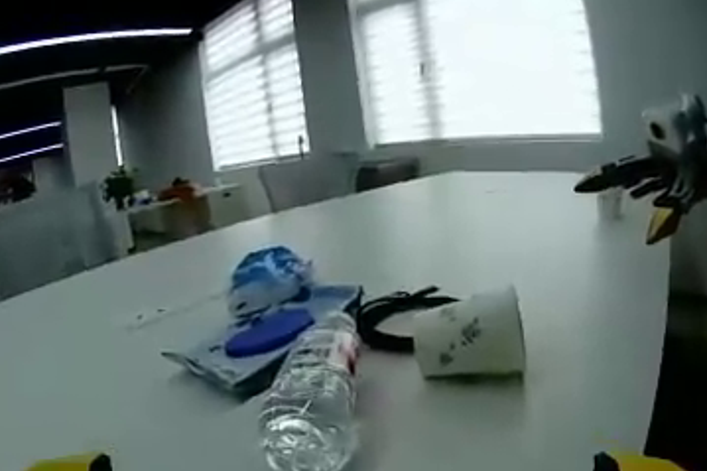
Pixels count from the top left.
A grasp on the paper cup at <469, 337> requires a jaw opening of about six centimetres.
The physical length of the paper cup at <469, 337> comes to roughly eight centimetres.
